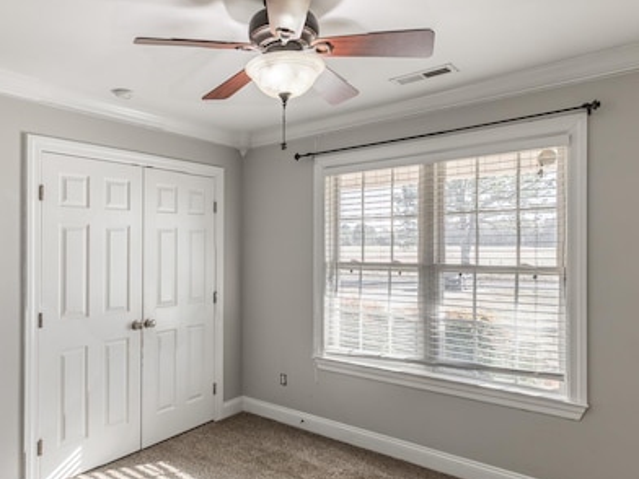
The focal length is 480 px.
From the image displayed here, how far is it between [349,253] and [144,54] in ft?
6.44

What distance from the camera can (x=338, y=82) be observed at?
2166mm

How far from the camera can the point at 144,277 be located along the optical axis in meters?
3.40

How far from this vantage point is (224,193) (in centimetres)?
408

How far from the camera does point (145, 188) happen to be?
11.2 ft

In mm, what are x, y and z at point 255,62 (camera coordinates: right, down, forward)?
(-247, -654, 1808)

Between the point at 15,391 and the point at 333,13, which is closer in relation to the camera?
the point at 333,13

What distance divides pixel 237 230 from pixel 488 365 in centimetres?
229

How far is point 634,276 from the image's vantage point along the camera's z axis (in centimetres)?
261

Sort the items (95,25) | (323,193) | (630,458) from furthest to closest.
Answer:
1. (323,193)
2. (630,458)
3. (95,25)

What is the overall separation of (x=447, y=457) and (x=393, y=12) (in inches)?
103

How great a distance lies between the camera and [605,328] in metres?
2.67

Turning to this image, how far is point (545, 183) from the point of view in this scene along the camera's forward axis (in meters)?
2.89

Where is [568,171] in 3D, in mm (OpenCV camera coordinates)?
(1345, -363, 2811)

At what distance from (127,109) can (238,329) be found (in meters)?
2.05

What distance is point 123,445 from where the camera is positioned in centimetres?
321

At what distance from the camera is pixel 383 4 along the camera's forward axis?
2064mm

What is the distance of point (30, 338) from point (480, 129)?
9.80 ft

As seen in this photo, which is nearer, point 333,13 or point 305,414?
point 333,13

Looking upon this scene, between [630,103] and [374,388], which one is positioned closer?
[630,103]

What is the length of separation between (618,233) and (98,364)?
3168mm

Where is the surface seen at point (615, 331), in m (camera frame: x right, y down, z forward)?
(1.52, 0.49, 2.65)

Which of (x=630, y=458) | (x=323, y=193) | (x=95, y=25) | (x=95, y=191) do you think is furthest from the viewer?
(x=323, y=193)
